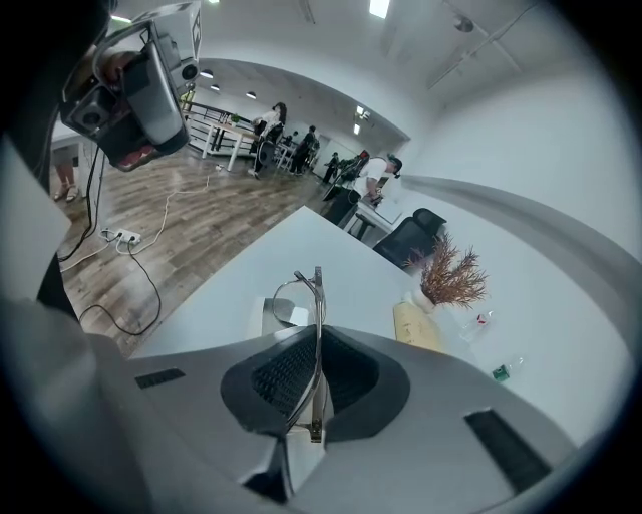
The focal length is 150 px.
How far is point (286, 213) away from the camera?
2.337m

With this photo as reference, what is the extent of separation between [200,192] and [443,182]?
273.1 cm

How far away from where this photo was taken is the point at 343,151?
439.4 centimetres

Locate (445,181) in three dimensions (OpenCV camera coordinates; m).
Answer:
(1.177, -0.685, 1.109)

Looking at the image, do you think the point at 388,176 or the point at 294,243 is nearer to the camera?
the point at 294,243

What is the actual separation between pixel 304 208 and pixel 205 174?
2.384 m

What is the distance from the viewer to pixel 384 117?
190.9 centimetres

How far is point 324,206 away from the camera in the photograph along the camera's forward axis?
3754 millimetres

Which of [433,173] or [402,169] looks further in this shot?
[402,169]

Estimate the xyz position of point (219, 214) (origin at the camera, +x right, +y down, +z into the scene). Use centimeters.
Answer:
(-112.3, -43.5, 145.9)

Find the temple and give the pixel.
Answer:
(318, 342)

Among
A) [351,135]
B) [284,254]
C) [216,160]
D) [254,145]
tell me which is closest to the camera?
[284,254]

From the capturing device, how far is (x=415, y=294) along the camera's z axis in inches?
16.09

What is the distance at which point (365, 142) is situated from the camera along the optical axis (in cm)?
387.4

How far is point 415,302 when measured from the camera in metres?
0.396

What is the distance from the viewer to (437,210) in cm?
123.6

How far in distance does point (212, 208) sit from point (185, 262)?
84.1 cm

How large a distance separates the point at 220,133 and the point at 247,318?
3937 millimetres

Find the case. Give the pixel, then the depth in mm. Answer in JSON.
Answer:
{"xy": [276, 316], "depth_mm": 200}
